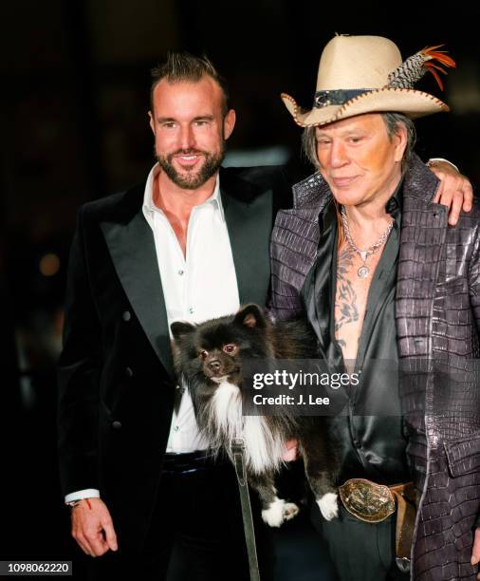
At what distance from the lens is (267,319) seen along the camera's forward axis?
2.62 m

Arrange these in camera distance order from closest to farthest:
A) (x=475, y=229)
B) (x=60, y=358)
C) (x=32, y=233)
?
(x=475, y=229)
(x=60, y=358)
(x=32, y=233)

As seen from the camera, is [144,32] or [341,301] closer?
[341,301]

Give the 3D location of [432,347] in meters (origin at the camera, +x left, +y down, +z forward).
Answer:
(-0.61, 0.18, 2.34)

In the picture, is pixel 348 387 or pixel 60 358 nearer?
pixel 348 387

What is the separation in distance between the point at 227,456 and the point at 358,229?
94 centimetres

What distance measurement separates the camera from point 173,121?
2.62m

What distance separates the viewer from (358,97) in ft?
7.63

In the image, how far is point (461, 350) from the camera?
236cm

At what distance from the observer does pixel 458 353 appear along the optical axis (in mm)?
2357

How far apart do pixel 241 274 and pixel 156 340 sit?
1.27 ft

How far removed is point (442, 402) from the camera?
2.40 metres

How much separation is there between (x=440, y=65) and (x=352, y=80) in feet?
2.60

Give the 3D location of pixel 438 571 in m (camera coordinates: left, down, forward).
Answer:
(-0.64, 0.91, 2.40)

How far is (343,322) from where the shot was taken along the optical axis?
2494 mm

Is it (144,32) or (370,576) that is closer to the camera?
(370,576)

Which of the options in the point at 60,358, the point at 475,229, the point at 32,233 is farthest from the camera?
the point at 32,233

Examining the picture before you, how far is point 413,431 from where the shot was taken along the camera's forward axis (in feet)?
7.95

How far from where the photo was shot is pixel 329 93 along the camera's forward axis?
245 centimetres

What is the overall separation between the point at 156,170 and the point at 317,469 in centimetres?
126

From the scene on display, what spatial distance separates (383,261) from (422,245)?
148 millimetres

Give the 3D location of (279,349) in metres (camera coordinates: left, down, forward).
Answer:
(-0.14, 0.21, 2.59)

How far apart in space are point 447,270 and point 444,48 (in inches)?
45.2
